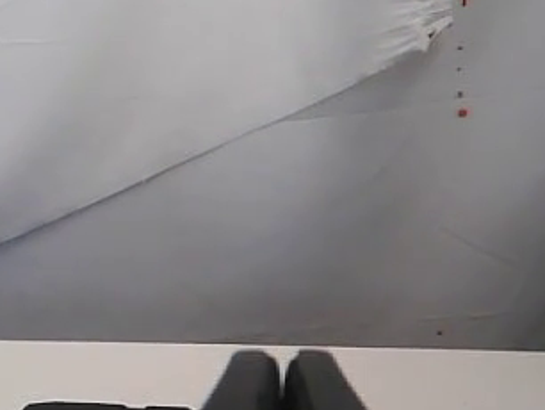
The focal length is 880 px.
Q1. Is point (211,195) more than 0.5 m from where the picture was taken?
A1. yes

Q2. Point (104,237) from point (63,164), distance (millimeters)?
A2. 91 mm

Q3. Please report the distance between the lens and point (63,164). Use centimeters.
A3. 92.1 cm

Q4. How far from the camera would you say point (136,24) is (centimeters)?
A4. 87.2 cm

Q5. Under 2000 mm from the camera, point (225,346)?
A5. yes

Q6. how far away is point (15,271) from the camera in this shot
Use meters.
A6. 0.966 m

